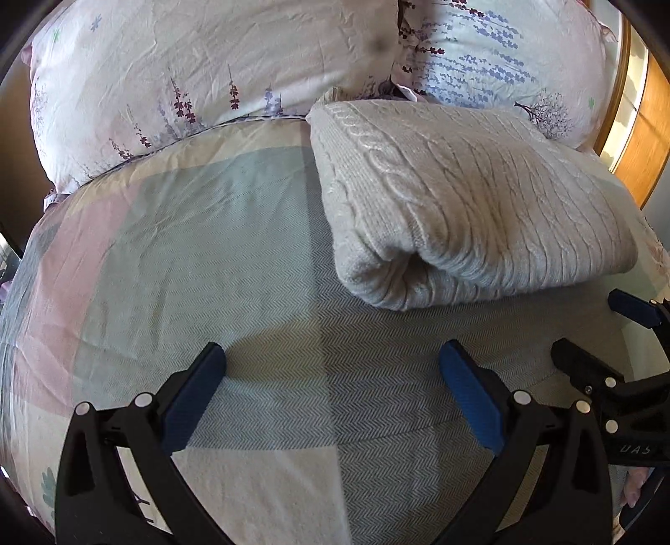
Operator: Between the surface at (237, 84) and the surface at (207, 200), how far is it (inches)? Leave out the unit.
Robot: 5.4
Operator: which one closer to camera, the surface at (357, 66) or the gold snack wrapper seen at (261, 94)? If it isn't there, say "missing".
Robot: missing
